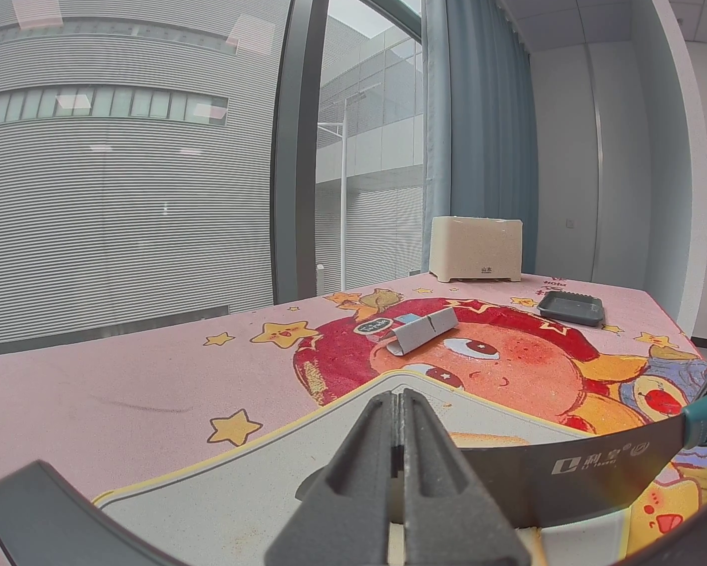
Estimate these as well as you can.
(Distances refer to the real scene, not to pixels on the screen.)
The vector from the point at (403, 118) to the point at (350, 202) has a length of 21.2 inches.
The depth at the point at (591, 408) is 5.7 inches.
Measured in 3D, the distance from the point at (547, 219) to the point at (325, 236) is 93.9 inches.
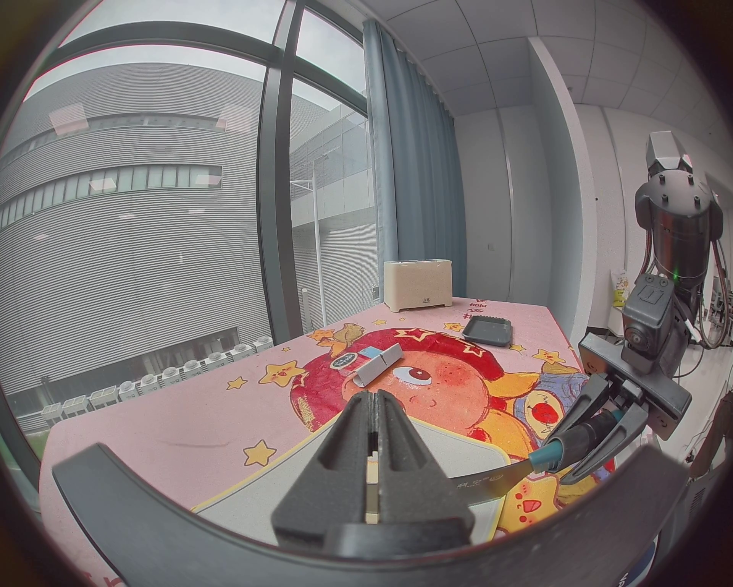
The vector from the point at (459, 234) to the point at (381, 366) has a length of 91.1 inches.
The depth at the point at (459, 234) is 86.3 inches.
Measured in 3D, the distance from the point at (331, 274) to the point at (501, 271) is 90.8 inches.
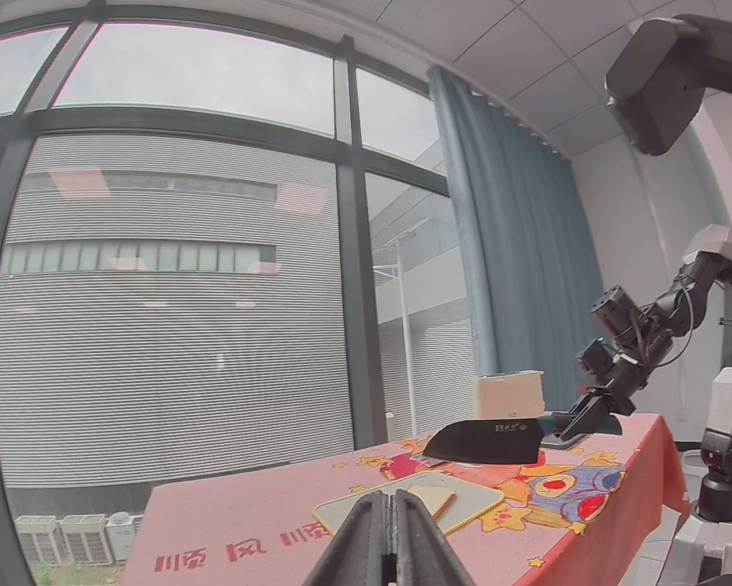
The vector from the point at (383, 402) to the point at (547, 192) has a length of 84.4 inches.
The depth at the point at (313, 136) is 55.3 inches.
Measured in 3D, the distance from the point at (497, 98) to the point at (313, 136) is 64.6 inches.
